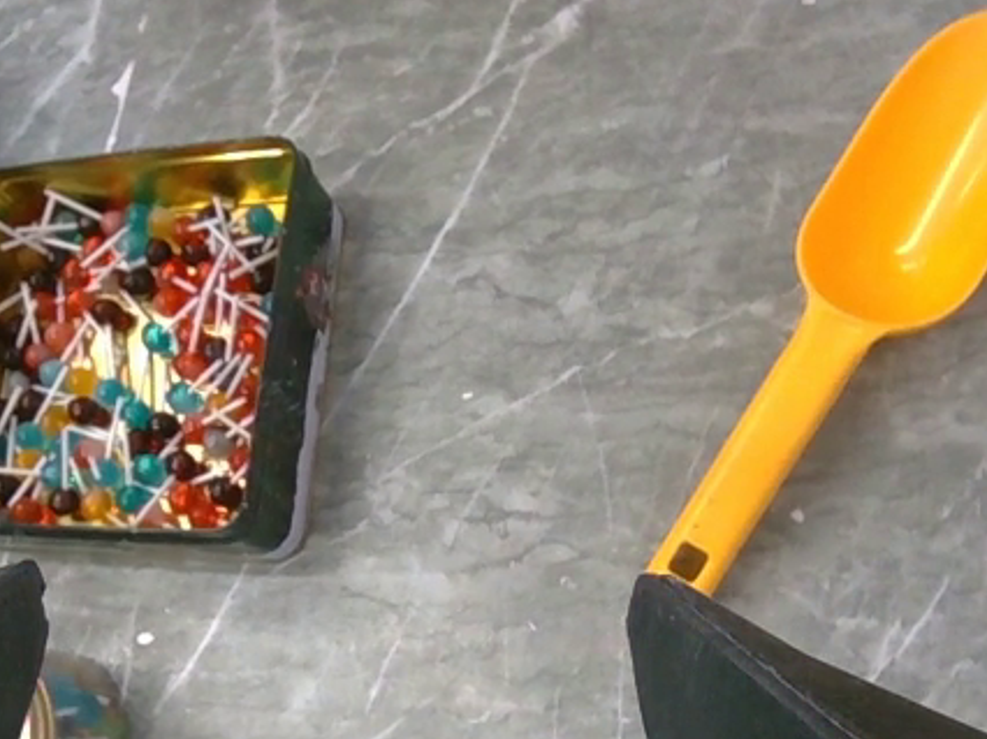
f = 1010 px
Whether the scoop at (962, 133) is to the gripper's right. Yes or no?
Yes
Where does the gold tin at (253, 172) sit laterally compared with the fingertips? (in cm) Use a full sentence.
The left-right offset of the gold tin at (253, 172) with respect to the end effector is 4.6 cm to the left.
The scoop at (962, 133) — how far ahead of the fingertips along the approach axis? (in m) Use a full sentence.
The fingertips would come level with the scoop at (962, 133) after a forward move of 0.217 m.
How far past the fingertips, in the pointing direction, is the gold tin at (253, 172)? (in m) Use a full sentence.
The fingertips would come level with the gold tin at (253, 172) after a forward move of 0.295 m.
